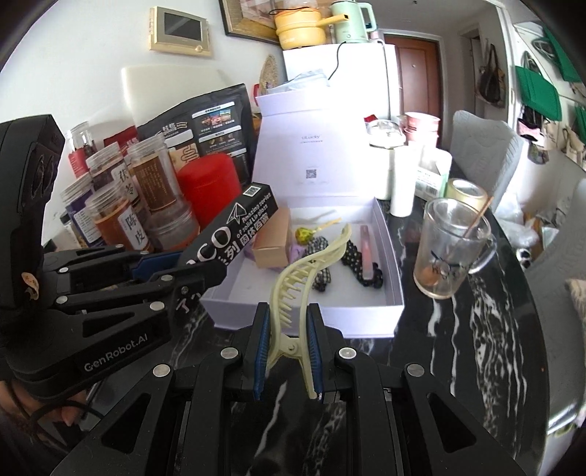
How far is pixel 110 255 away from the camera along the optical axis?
11.9 cm

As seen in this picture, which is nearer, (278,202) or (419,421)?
(419,421)

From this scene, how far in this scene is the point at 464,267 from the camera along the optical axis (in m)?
0.197

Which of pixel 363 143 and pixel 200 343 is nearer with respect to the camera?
pixel 200 343

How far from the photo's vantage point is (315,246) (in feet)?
1.061

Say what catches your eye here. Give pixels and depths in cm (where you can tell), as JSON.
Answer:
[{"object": "cream hair clip", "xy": [304, 270], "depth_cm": 13.6}, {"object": "black marble table", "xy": [487, 330]}, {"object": "white box", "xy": [368, 314], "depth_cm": 20.5}]

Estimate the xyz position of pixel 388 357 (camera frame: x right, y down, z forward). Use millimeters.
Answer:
(110, 117, 209)

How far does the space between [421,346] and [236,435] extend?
0.222 meters

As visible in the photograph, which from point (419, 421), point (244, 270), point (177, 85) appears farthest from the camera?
point (177, 85)

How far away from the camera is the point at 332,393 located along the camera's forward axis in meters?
0.065

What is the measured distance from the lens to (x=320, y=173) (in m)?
0.380

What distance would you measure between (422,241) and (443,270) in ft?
0.143

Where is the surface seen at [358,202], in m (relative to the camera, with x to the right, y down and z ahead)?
(0.119, -0.081, 0.365)

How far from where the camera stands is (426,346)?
0.676 feet

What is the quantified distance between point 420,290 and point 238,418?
0.272 meters

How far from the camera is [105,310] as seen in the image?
0.241 feet

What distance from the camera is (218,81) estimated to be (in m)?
0.546

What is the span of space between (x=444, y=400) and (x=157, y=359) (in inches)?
12.32
